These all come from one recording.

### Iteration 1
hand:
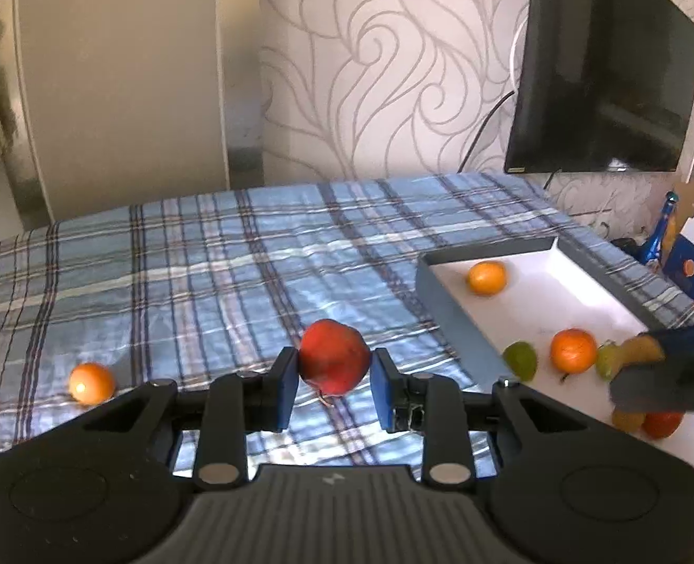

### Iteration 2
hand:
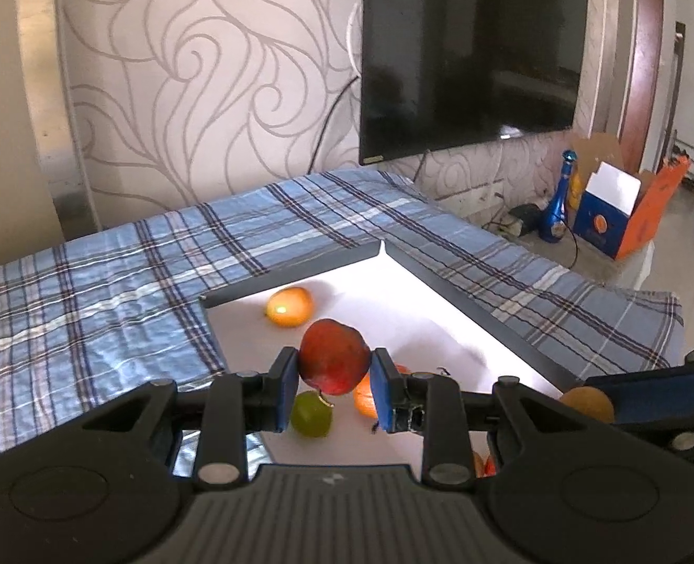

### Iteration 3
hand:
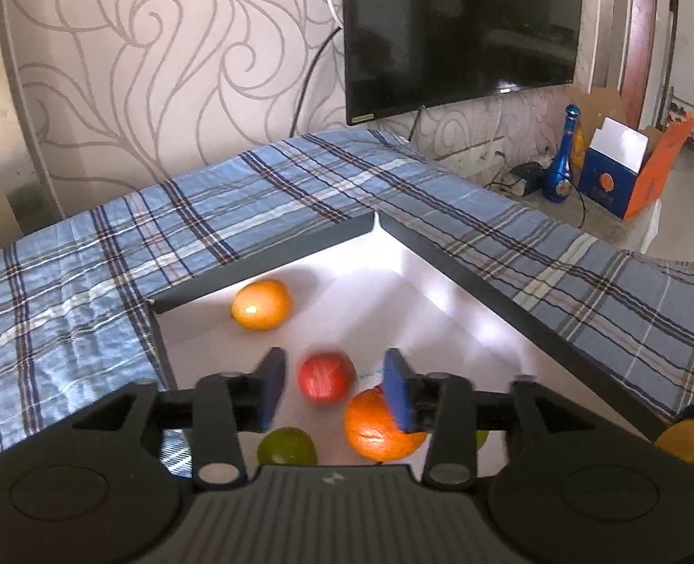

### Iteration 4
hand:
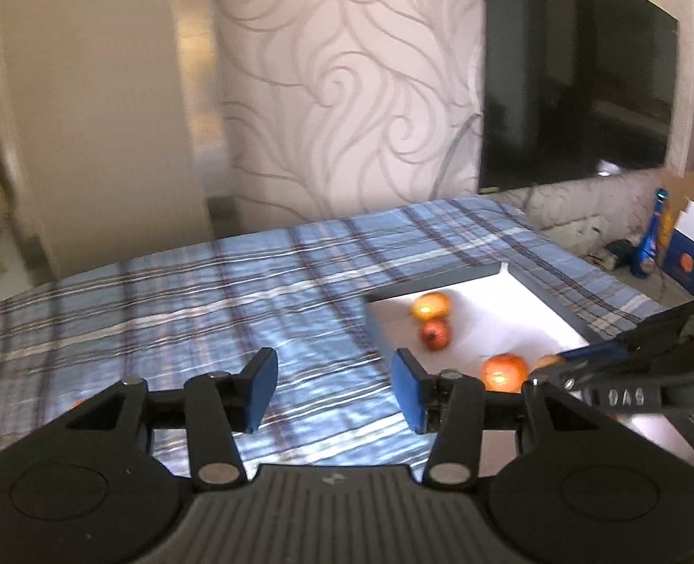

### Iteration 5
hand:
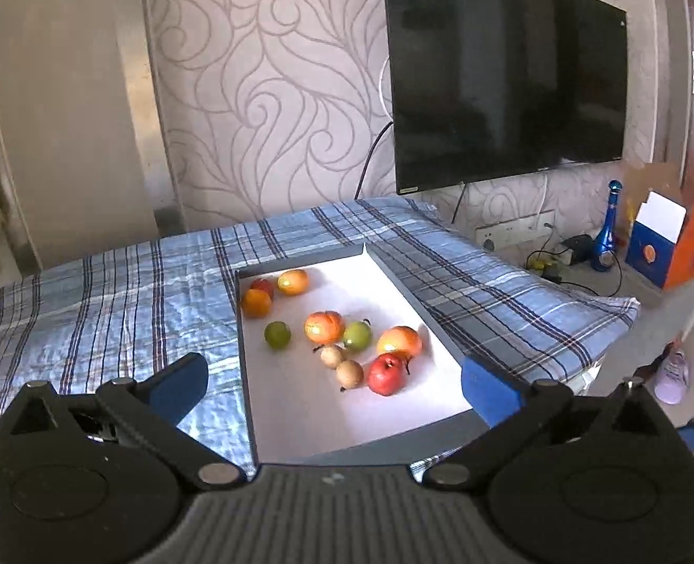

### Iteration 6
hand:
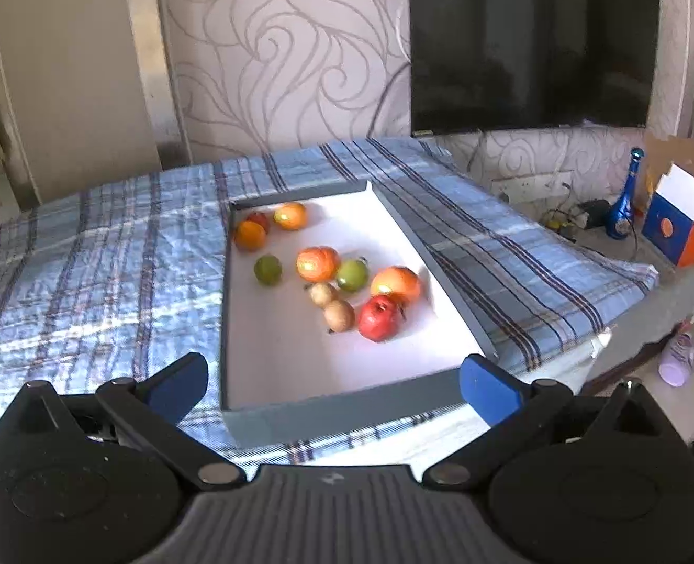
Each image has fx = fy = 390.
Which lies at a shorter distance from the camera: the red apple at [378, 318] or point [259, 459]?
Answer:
point [259, 459]
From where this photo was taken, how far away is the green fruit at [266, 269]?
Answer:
0.361 m
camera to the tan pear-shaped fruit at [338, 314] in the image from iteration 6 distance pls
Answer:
0.303 m
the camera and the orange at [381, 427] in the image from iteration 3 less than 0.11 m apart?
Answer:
no
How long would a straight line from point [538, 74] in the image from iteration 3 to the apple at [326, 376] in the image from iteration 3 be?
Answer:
1.037 m
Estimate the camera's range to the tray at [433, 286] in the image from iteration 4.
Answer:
0.399 m
